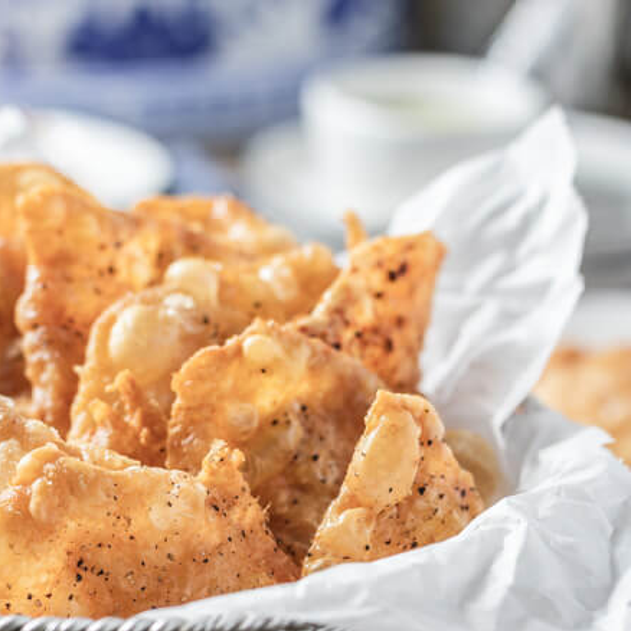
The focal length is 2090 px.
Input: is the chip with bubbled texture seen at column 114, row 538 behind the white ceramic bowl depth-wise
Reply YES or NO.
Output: NO
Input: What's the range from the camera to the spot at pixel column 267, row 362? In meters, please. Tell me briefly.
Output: 0.456 metres, roughly.
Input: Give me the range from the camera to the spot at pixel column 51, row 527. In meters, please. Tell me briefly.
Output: Maybe 0.418 metres.
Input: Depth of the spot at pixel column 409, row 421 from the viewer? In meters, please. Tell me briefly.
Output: Roughly 0.433 metres.
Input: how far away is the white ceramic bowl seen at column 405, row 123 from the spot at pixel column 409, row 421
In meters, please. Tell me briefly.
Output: 0.526 metres
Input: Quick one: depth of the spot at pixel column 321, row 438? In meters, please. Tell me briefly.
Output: About 0.467 metres from the camera.
